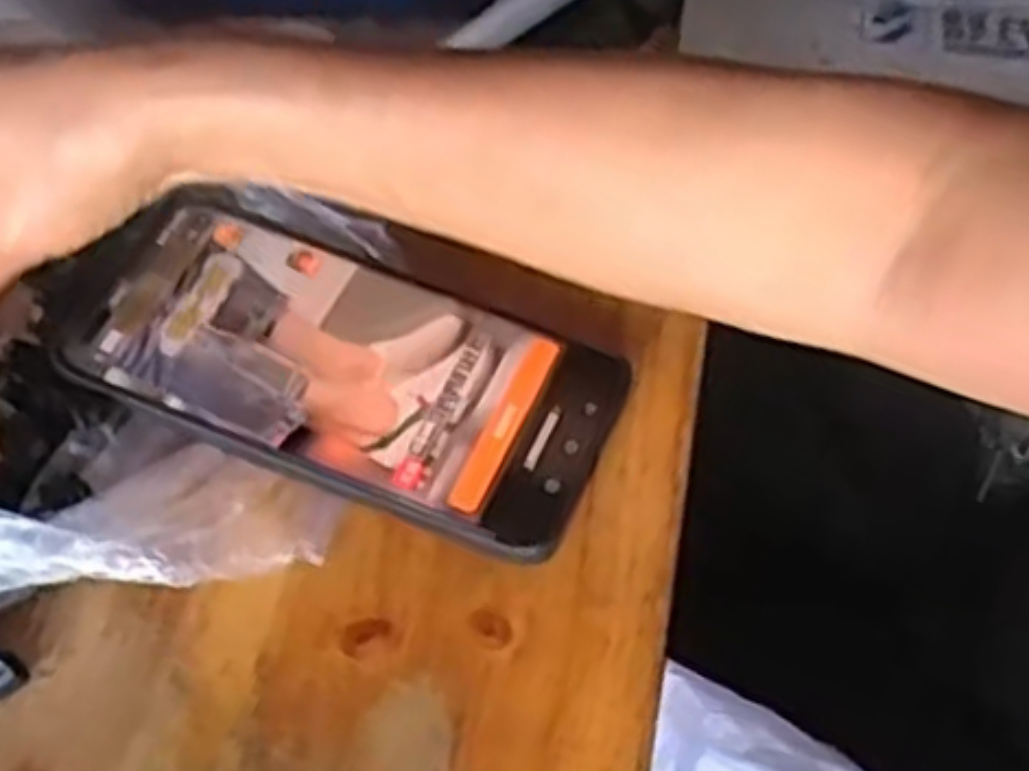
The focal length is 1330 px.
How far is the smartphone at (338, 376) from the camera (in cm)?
41.2
